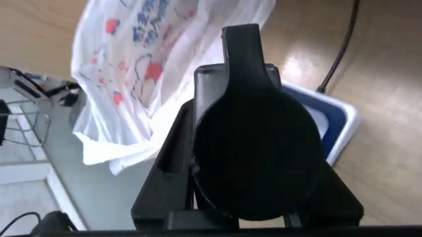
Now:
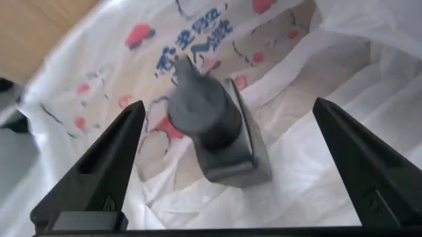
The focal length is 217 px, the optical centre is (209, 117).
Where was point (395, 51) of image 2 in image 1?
out of view
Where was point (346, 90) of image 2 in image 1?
[235, 15]
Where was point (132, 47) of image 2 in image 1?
[112, 33]
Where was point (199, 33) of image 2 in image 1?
[150, 12]
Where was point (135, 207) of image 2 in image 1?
[143, 120]
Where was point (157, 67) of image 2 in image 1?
[134, 40]
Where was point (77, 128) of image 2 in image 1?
[100, 83]
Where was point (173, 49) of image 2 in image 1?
[139, 27]
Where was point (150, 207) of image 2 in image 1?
[151, 118]
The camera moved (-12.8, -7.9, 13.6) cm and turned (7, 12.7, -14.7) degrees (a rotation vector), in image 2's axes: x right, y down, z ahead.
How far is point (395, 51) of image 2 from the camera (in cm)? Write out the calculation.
In image 1: out of view, so can't triangulate
Depth by eye ≈ 17.4 cm
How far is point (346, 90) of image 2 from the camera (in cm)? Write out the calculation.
In image 1: (235, 15)
Lens distortion: small
With the camera's turn undone = (235, 15) rotated by (-7, -12.7, 14.7) degrees = (207, 50)
Parallax in x = 207 - 346 = -139 px
Pixels from centre = 207 - 209 = -2 px
Depth = (focal length × move right - pixels from centre × move ahead) / parallax = (217 × (-12.8) - (-2) × 13.6) / (-139) = (-2777.6 - (-27.2)) / (-139) = -2750.4 / (-139) = 19.8 cm
